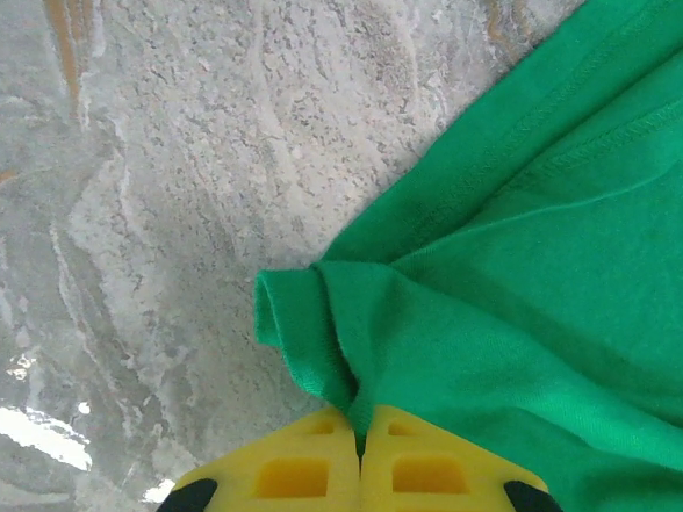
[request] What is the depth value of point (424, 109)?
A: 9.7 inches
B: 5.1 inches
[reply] B
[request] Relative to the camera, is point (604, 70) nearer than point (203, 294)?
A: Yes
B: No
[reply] B
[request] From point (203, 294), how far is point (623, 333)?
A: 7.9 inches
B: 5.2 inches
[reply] B
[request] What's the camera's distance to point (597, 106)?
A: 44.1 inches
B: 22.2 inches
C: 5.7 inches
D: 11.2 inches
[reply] C
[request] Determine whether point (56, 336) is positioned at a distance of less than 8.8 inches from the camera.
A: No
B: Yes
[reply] B
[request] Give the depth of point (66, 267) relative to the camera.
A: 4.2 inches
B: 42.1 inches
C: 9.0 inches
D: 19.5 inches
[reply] A
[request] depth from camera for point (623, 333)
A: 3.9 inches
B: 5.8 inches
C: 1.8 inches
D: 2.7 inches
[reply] B
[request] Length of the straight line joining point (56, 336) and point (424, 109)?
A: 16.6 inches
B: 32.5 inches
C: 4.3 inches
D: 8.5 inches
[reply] C
